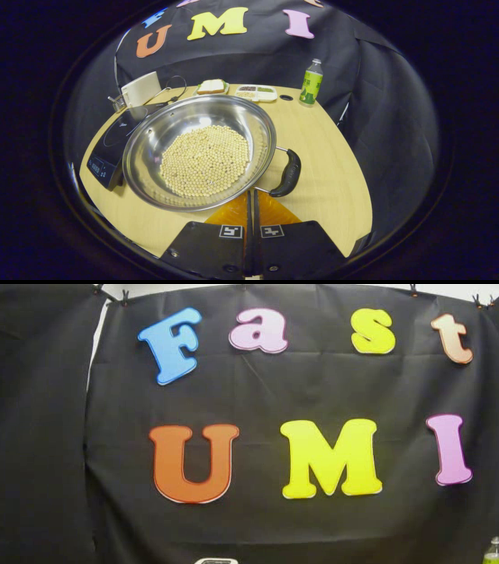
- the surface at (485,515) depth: 76.9 centimetres
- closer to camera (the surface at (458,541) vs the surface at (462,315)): the surface at (458,541)
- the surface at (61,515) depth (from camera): 79.4 centimetres
